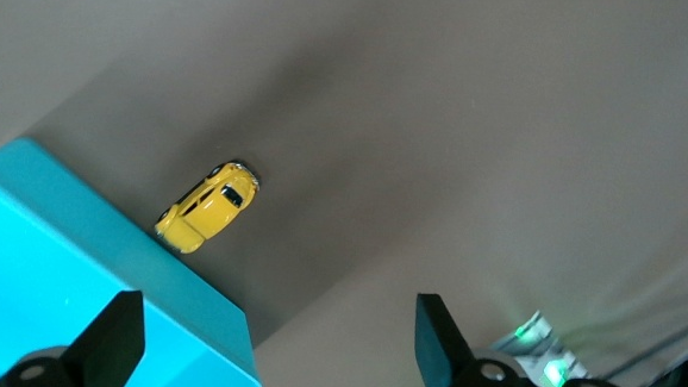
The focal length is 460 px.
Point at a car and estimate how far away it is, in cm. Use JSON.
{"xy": [207, 207], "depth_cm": 43.3}
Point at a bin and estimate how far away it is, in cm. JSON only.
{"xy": [10, 276], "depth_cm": 45.4}
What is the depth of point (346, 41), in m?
0.439
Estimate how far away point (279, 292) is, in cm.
51.9
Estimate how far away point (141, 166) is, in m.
0.443
